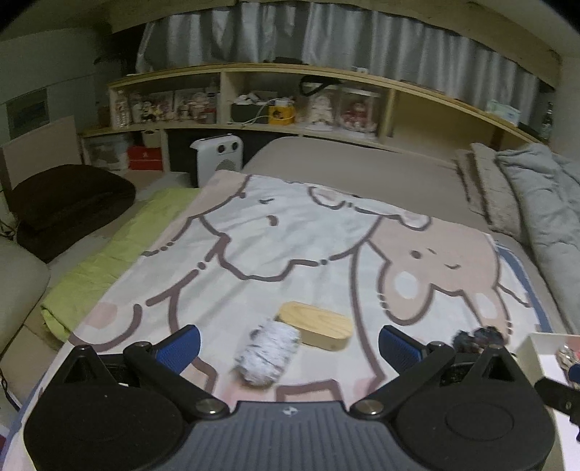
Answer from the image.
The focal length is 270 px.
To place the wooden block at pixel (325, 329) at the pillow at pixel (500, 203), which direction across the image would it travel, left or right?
right

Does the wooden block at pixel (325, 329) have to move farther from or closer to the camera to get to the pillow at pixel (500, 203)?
farther

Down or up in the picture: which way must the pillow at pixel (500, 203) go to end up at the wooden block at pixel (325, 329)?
down

